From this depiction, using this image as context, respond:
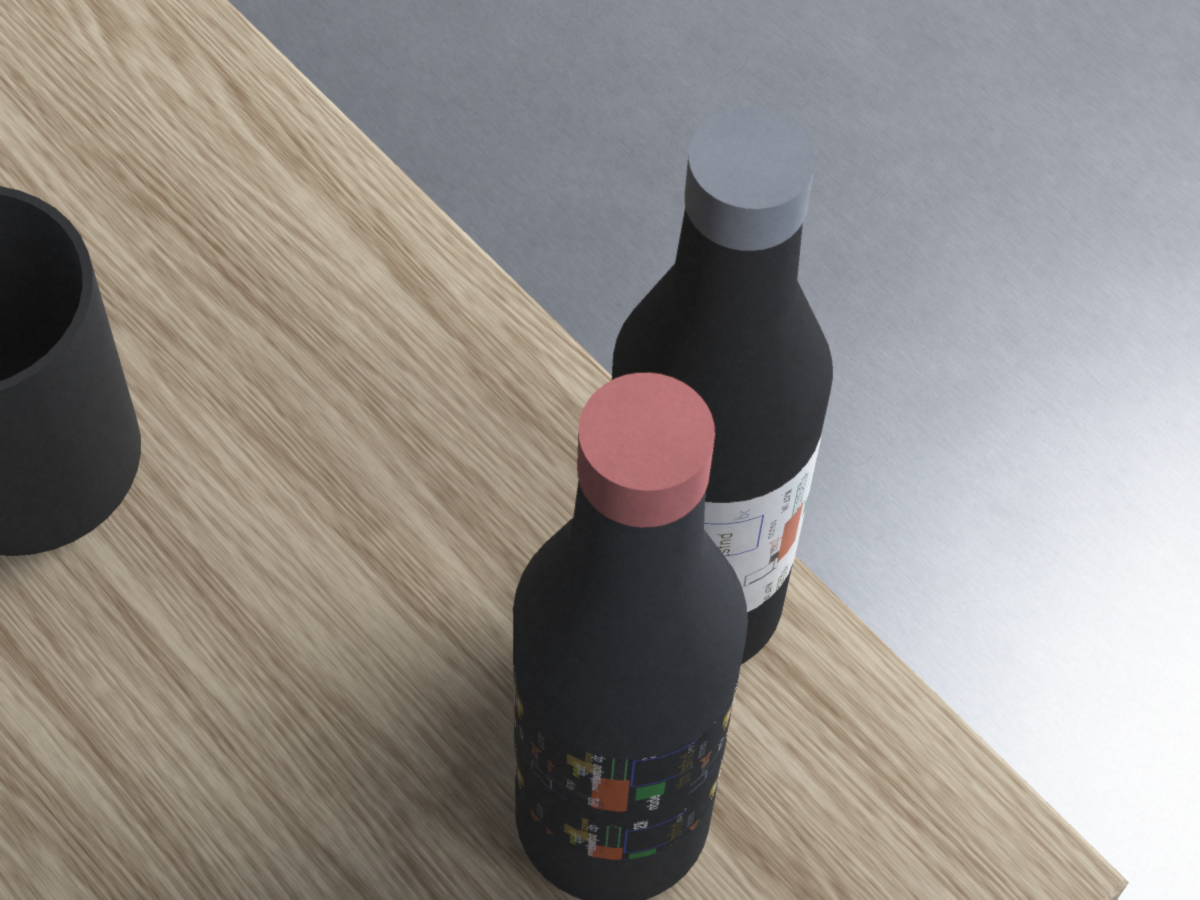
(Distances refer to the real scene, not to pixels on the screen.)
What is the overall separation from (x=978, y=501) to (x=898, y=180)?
27.7 cm

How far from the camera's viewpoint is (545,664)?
22.39 inches

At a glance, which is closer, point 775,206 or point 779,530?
point 775,206

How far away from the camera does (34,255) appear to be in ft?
2.36

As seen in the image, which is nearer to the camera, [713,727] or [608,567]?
[608,567]

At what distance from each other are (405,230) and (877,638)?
0.22 meters

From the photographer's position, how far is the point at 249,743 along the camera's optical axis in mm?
711

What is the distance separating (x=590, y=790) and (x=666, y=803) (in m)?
0.02

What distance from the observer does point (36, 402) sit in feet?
2.21

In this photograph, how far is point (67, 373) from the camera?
67.5cm

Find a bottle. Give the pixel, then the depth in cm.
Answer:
(626, 653), 55.3 cm

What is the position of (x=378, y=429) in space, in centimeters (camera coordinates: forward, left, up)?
(76.8, 7.4, 0.7)

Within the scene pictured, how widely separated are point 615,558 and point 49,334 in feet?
1.00

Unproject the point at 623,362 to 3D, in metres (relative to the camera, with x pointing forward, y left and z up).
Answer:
(0.613, -0.006, 0.023)

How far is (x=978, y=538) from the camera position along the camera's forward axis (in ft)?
5.16

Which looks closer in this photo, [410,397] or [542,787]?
[542,787]

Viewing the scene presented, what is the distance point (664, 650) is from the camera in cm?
55.4

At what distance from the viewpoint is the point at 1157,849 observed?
146.4cm
